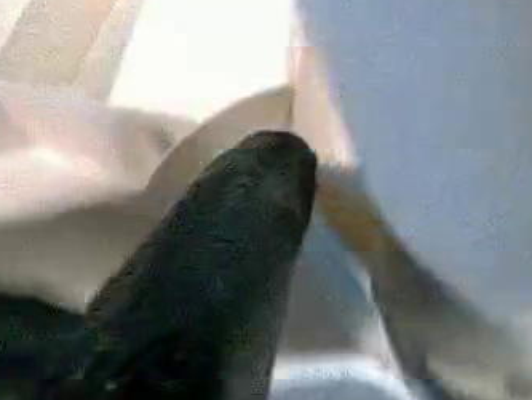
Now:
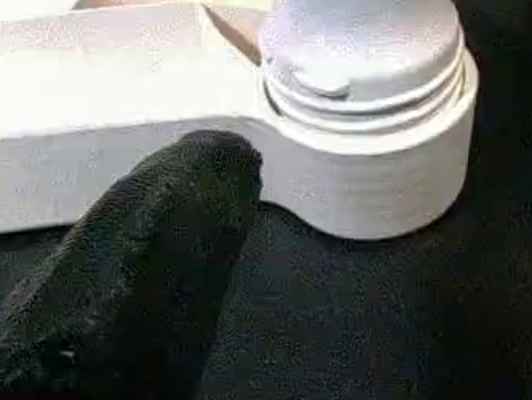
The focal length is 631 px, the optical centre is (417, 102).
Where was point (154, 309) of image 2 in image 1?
on the gripper
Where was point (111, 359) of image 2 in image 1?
on the gripper
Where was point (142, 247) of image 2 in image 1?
on the gripper
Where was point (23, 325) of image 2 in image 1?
on the gripper
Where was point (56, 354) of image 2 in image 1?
on the gripper
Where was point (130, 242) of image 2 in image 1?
on the gripper
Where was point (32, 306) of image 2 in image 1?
on the gripper
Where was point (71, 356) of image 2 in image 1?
on the gripper
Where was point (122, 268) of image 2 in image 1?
on the gripper
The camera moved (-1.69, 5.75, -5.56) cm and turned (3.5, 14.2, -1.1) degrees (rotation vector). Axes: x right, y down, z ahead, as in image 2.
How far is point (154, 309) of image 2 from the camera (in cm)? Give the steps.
Same point in image 1: it moves with the camera, so can't triangulate
Depth ≈ 7.2 cm
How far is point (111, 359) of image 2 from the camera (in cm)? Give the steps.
Same point in image 1: it moves with the camera, so can't triangulate
Depth ≈ 6.4 cm
